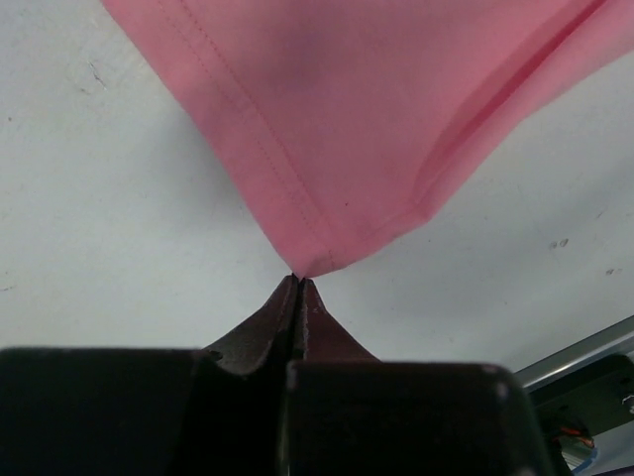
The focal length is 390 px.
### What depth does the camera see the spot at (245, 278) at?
around 7.5 inches

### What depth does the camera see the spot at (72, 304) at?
around 7.5 inches

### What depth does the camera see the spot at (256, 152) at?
around 6.0 inches

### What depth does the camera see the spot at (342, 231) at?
around 7.0 inches

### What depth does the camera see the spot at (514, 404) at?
around 1.2 inches

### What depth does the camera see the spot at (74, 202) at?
around 6.3 inches

